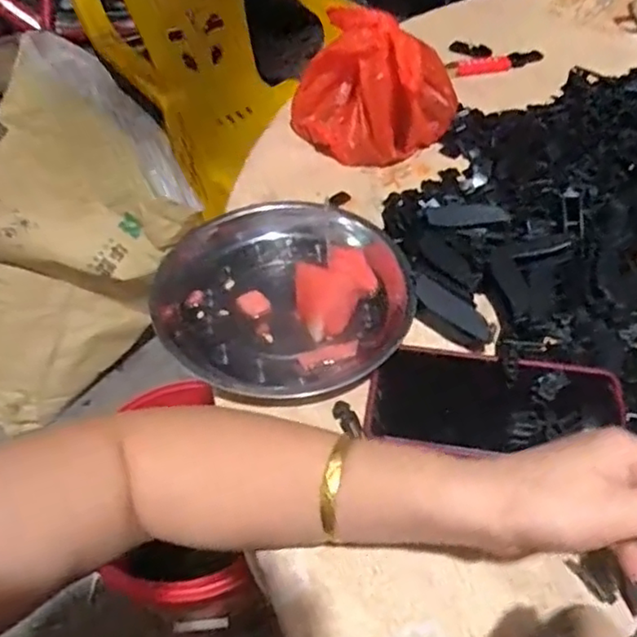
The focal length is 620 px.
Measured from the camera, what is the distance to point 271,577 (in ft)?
1.15

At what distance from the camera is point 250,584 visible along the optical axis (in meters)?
0.80

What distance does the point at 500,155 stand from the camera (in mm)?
579

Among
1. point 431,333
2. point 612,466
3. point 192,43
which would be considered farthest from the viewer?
point 192,43

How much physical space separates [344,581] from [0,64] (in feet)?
5.80

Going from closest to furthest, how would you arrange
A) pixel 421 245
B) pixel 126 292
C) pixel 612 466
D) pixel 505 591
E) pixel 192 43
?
pixel 612 466 < pixel 505 591 < pixel 421 245 < pixel 126 292 < pixel 192 43

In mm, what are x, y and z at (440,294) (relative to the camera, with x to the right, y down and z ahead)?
(92, -18, 455)

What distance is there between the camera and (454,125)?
0.62m

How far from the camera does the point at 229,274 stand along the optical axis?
499 mm

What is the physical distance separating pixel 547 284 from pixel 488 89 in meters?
0.36

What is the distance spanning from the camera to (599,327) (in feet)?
1.43

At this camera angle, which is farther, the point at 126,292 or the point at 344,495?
the point at 126,292

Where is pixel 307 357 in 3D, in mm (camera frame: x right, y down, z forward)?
(-6, 28, 440)

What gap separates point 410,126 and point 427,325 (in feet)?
0.69

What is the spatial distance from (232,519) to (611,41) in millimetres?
780

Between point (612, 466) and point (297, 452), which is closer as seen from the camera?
point (612, 466)

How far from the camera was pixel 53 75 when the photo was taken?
40.49 inches

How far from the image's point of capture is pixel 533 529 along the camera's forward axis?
0.27m

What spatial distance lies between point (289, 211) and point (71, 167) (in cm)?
68.2

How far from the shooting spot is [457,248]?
0.49 m

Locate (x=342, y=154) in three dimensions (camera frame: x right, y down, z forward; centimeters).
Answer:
(2.6, -16.0, 59.8)

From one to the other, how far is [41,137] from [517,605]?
3.317 ft

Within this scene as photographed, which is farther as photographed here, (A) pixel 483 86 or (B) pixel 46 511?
(A) pixel 483 86
